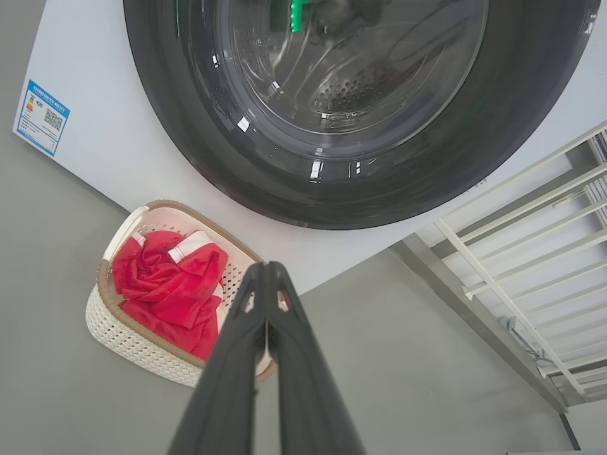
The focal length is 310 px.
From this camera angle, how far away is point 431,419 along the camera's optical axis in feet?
3.194

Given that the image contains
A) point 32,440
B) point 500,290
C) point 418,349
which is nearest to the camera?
point 32,440

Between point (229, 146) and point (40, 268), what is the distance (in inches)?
13.41

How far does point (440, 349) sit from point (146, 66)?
1.364m

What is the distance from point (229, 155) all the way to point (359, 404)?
675 mm

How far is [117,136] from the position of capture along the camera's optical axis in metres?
0.457

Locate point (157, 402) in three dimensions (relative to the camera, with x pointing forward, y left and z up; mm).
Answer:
(445, 217, -262)

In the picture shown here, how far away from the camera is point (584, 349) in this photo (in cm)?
182.5

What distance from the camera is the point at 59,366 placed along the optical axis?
378mm

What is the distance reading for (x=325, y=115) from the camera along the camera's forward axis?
44.5cm

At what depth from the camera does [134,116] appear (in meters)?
0.434

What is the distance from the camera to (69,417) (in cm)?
35.8

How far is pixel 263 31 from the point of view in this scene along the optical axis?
1.267 ft

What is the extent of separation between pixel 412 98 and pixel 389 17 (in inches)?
3.91

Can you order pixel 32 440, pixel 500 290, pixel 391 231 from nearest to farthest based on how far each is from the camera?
pixel 32 440
pixel 391 231
pixel 500 290

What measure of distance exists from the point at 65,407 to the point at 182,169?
0.366 meters

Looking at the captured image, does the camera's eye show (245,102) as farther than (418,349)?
No

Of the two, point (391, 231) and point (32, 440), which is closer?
point (32, 440)

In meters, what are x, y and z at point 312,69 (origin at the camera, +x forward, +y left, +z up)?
(0.412, -0.012, 0.212)

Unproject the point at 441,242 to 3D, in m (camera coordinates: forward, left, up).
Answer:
(1.652, -0.684, -0.072)

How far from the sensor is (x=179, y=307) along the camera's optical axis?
16.82 inches

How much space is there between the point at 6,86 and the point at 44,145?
0.190 metres

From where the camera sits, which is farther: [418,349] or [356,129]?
[418,349]
